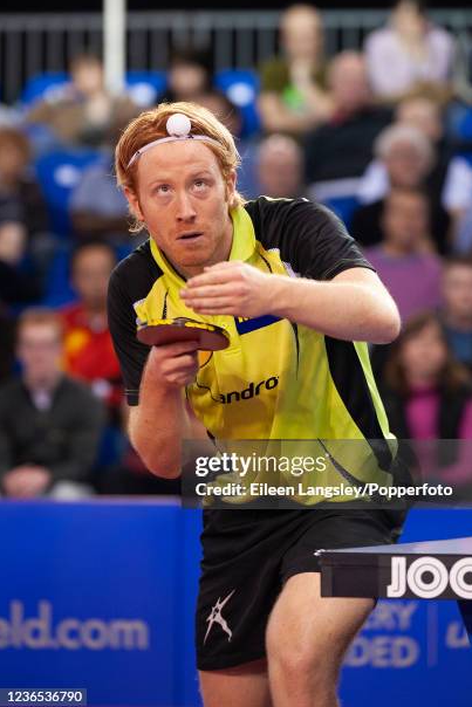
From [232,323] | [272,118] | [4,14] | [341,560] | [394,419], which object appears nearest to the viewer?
[341,560]

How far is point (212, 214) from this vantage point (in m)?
5.91

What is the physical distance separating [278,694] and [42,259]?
1063 cm

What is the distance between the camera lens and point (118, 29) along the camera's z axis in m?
22.1

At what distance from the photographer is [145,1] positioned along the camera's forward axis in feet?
81.4

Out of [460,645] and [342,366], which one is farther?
[460,645]

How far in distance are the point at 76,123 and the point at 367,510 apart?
1306 cm

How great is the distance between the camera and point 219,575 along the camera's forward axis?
21.9 ft

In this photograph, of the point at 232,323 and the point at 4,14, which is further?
the point at 4,14

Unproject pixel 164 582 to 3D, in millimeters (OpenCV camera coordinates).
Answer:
(-277, 889, 10015)

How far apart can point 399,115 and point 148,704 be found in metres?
7.14

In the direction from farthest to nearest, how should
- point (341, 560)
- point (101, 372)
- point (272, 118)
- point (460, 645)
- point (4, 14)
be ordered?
point (4, 14) > point (272, 118) > point (101, 372) > point (460, 645) > point (341, 560)

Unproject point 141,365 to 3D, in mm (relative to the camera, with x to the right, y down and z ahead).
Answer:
(-244, 32, 6641)

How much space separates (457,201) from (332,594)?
34.5ft

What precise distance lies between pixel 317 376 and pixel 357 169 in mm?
9919

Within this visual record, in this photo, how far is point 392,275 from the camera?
1380cm

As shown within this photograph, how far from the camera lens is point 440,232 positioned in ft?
48.9

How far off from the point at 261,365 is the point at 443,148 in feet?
32.3

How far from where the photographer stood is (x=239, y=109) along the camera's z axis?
1833 centimetres

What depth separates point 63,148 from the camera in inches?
724

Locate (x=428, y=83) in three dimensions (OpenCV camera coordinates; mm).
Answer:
(1262, -1774, 16954)

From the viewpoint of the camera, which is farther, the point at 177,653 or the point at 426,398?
the point at 426,398

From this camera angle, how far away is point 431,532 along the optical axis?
7453mm
